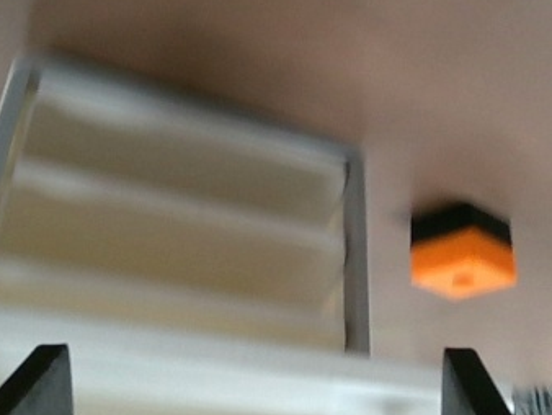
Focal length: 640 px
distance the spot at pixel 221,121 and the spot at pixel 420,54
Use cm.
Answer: Looks like 16.1 cm.
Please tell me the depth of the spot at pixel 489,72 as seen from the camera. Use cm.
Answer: Its depth is about 43.1 cm.
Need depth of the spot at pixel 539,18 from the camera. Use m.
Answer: The camera is 0.378 m from the spot at pixel 539,18.
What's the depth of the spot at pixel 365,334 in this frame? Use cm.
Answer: Roughly 47.9 cm.
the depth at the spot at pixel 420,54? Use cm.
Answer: Looks like 42.0 cm.
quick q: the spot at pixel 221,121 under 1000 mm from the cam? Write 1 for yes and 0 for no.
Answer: 1
